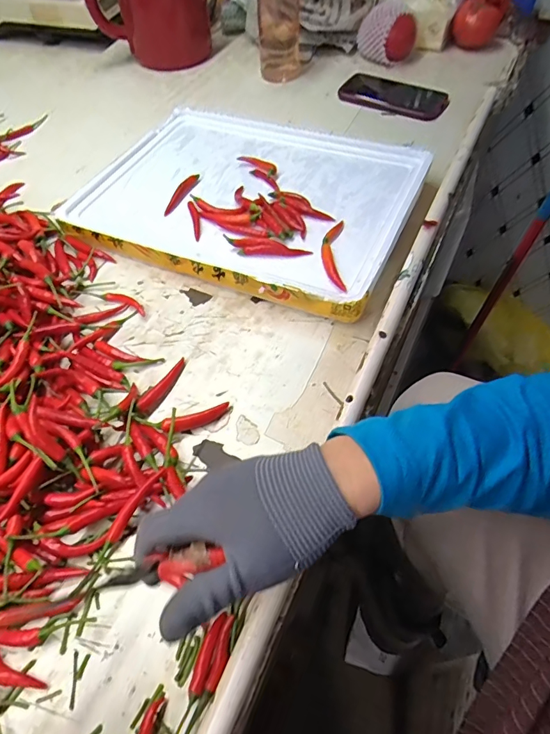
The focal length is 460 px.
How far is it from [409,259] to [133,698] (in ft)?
1.556

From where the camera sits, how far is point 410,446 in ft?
0.884

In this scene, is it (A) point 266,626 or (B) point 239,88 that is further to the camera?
(B) point 239,88

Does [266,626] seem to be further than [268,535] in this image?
Yes

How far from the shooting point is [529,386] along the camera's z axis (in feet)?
1.019

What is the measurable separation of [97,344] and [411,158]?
467 millimetres

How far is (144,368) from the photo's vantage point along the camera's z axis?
1.511 ft

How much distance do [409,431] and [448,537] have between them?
15.0 cm

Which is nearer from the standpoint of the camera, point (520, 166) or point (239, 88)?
point (239, 88)

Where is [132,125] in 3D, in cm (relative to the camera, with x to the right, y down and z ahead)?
(-23.2, -39.2, 74.0)

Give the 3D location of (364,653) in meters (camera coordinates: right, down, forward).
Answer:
(0.187, 0.600, 0.956)

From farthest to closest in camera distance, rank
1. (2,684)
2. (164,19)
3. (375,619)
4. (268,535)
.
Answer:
(164,19)
(375,619)
(2,684)
(268,535)

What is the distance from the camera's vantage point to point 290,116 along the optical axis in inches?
33.76

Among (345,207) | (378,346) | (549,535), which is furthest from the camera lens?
(345,207)

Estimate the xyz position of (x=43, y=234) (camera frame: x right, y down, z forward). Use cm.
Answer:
(-28.7, -16.4, 56.6)

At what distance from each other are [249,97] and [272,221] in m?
0.459

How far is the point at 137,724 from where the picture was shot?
0.296 m

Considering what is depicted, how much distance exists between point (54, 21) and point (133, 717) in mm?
1159

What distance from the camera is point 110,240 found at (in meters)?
0.540

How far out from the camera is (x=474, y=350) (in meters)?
1.465

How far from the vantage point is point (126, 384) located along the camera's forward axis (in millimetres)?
449

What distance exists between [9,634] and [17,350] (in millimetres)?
231

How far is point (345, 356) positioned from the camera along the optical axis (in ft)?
1.526
